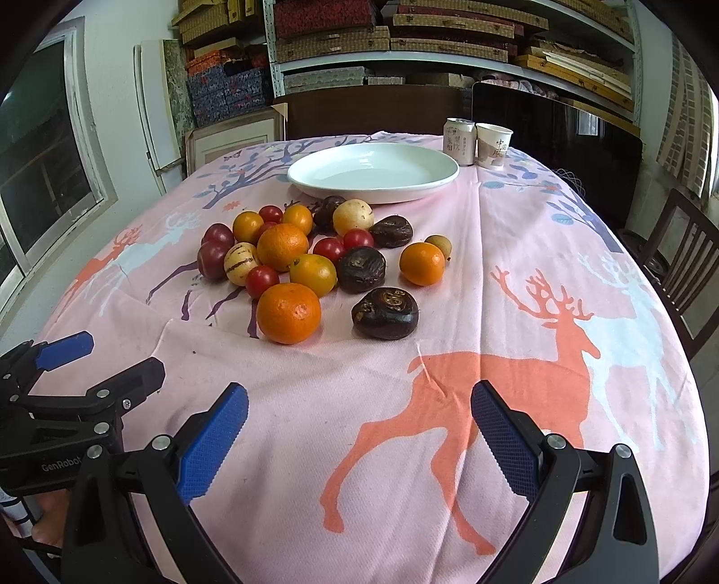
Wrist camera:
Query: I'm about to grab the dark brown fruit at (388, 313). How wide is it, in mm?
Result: 45 millimetres
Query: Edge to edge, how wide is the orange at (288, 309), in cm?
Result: 4.4 centimetres
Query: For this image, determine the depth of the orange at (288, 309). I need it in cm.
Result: 17.4 centimetres
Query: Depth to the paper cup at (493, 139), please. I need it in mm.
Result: 390 millimetres
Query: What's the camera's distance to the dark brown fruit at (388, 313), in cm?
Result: 18.1 centimetres
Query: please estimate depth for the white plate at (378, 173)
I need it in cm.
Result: 41.7 centimetres
